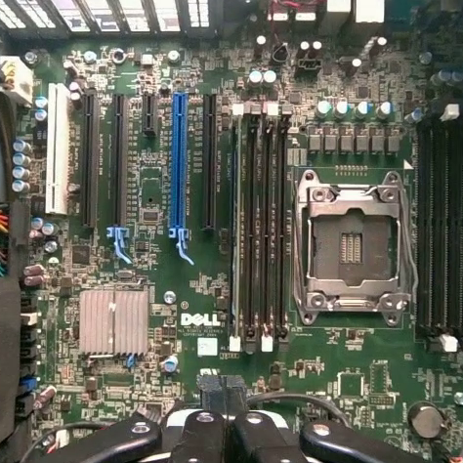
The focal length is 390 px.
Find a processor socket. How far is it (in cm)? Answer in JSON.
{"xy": [352, 245], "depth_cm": 25.7}
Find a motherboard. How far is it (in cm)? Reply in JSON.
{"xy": [214, 294], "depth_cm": 26.2}
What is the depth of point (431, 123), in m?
0.249
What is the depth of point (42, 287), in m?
0.266
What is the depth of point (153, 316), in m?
0.263
